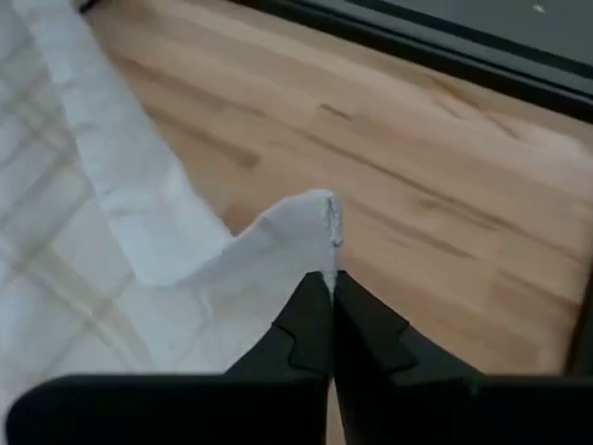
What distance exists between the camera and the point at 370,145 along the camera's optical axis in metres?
0.383

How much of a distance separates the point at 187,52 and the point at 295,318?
458 millimetres

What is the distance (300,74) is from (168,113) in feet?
0.477

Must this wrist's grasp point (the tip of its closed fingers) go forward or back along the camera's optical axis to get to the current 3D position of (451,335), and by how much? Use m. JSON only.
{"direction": "forward", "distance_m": 0.184}

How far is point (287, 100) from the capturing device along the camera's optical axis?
1.363 feet

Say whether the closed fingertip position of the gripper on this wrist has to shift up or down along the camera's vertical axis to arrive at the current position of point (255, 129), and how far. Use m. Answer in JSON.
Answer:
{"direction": "up", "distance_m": 0.111}

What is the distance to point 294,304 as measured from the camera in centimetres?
8.1

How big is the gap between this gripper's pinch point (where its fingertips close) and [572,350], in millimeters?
260

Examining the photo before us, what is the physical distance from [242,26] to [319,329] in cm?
48.2

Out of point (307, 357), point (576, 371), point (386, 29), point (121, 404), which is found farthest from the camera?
point (386, 29)

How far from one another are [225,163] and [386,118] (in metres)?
0.163

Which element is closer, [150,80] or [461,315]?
[461,315]

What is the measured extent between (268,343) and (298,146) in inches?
13.12

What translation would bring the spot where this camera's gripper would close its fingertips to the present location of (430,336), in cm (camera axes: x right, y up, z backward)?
(8.8, -6.5, -18.4)

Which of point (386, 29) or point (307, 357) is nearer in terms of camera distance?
point (307, 357)

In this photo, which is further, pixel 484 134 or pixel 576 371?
pixel 484 134

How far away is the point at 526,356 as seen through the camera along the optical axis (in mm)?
282

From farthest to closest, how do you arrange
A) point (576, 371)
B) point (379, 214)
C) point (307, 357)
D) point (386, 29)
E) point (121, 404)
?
point (386, 29)
point (379, 214)
point (576, 371)
point (307, 357)
point (121, 404)

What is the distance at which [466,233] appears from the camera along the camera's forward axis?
0.333 meters

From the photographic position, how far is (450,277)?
31.5 centimetres

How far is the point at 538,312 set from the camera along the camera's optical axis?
29.8 cm

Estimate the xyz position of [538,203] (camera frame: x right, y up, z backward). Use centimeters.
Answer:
(20.6, 1.6, -34.2)

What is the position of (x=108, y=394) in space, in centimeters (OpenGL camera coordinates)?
(-1.6, -1.5, -3.5)

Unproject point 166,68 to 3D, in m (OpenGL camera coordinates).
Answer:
(-0.146, 0.172, -0.449)

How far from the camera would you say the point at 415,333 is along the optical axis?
6.9 cm

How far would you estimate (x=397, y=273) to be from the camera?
0.319 meters

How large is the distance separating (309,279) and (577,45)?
1.932m
